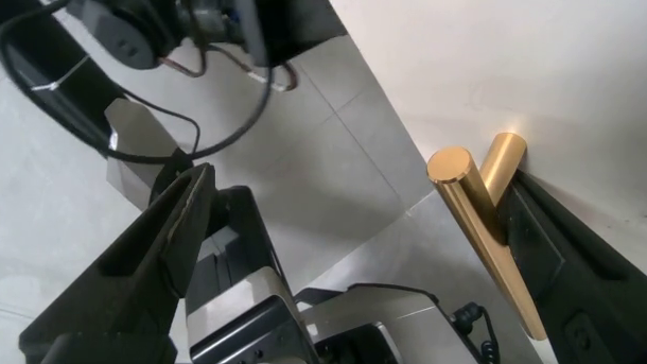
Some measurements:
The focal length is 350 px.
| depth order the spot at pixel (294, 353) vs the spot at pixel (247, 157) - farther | The spot at pixel (247, 157). |
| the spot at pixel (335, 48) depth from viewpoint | 0.608 m. |
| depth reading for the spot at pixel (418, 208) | 0.923 m. |
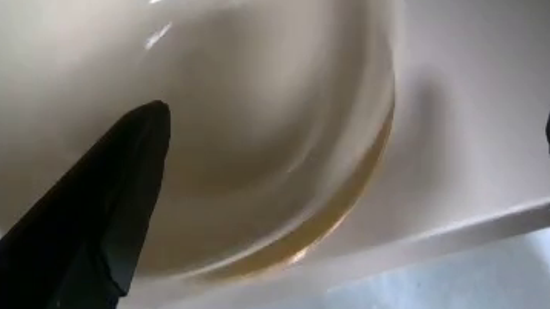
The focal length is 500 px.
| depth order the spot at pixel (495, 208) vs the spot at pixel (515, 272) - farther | The spot at pixel (515, 272). |
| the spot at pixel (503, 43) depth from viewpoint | 0.201 m. |
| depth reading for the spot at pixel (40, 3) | 0.171 m. |
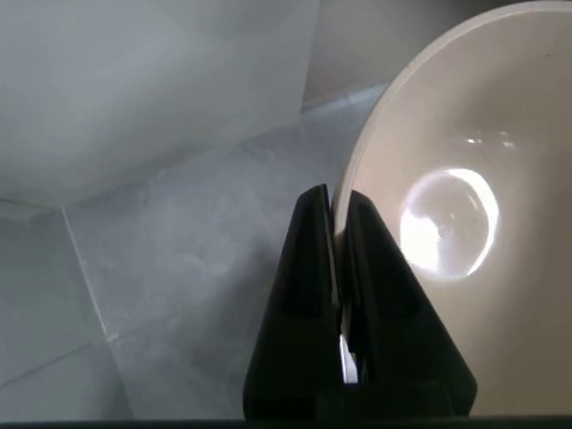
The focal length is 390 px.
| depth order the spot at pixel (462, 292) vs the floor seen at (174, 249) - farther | The floor seen at (174, 249). |
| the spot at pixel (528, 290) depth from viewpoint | 0.160 m. |
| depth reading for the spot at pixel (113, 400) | 0.631 m. |
